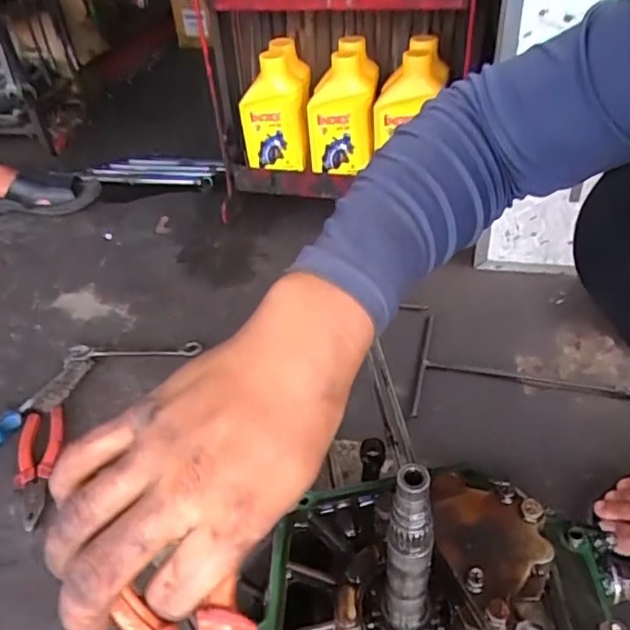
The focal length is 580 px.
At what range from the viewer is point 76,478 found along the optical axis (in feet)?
0.803

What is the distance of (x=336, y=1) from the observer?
80.2 centimetres

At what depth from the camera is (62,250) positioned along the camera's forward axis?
3.472 feet

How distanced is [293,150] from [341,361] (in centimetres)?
79.1

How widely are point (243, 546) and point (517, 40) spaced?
70.4 centimetres

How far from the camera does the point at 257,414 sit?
0.243 metres

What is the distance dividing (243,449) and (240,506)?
22 millimetres

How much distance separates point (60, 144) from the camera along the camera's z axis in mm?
1862

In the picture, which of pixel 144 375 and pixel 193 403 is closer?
pixel 193 403

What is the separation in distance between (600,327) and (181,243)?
27.78 inches

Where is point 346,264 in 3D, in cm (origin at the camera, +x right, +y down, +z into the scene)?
(1.5, -2.5, 28.2)

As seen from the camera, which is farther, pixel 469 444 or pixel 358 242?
pixel 469 444

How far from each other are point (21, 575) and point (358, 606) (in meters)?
0.510

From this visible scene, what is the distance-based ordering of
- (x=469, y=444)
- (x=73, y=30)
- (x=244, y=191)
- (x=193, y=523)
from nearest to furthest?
(x=193, y=523), (x=469, y=444), (x=244, y=191), (x=73, y=30)

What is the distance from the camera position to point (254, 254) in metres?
1.083

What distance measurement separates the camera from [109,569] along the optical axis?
0.695ft

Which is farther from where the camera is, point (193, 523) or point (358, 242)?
point (358, 242)

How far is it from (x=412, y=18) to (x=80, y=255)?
2.330 ft

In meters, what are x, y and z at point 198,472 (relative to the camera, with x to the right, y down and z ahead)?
(-0.046, 0.063, 0.229)

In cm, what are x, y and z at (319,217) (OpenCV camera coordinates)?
(1.0, -19.6, 116.2)

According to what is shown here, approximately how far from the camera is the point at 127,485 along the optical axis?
23.2 centimetres

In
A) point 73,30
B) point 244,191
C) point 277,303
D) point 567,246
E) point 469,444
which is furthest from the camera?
point 73,30

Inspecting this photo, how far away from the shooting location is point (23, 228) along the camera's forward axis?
1107 mm
